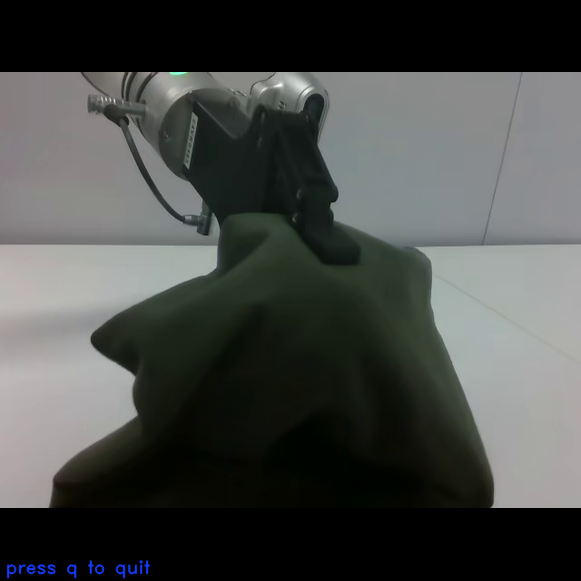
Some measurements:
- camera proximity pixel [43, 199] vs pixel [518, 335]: Pixel [518, 335]
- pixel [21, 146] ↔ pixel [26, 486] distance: 0.507 metres
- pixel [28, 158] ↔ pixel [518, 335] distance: 0.623 metres
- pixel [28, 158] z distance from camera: 0.699 metres
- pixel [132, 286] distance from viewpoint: 0.621 metres
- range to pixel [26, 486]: 0.320 metres
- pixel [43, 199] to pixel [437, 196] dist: 0.591 metres
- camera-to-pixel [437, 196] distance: 0.905 metres
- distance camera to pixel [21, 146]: 0.691 metres
